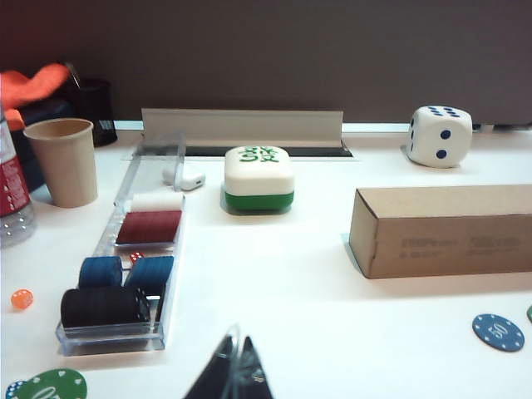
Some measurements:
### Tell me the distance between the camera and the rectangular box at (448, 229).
35.0 centimetres

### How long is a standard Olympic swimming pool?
A standard Olympic swimming pool is 50 meters long.

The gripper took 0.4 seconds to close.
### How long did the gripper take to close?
It took 0.4 seconds.

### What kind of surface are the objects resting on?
A white tabletop

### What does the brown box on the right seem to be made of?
It seems to be made of cardboard.

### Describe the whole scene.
Various items are spread out, including a tan cup, an open clear case holding chips in several colors, a white and green mahjong-style tile, a large die and a brown box. A few loose chips and a small orange die lie nearer the camera. The dark tip of a gripper is visible at the bottom.

